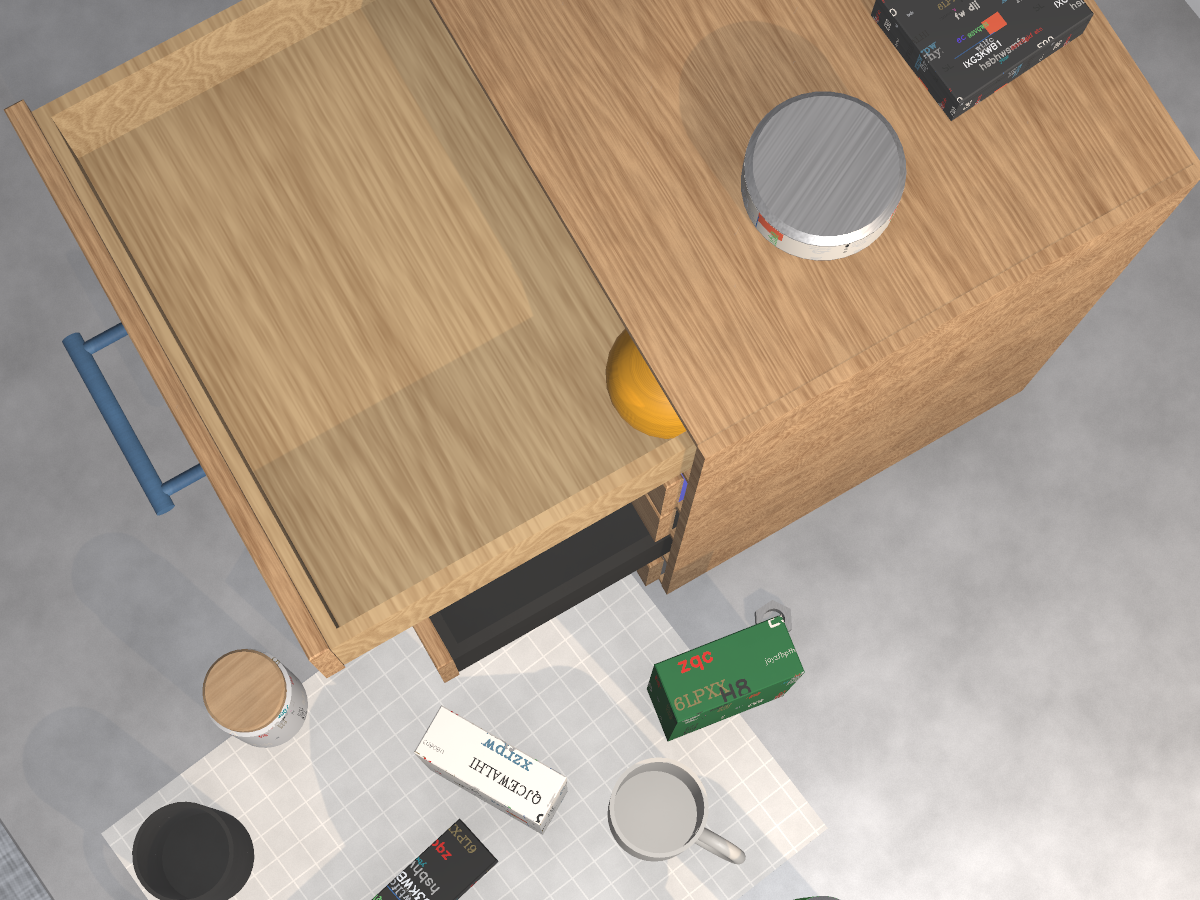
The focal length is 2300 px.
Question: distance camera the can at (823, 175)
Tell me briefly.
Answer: Roughly 1.20 m from the viewpoint.

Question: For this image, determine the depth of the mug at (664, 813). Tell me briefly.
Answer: The depth is 1.66 m.

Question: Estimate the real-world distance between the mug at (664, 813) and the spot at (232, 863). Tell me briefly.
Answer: Around 0.31 m, point to point.

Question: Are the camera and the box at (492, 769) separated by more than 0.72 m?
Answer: yes

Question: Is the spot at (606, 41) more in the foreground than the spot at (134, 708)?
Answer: yes

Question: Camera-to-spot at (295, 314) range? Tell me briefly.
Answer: Roughly 1.32 m from the viewpoint.

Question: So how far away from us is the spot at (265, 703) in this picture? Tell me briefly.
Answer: Roughly 1.56 m.

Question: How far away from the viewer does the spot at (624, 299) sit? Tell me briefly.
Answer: I'd estimate 1.22 m.

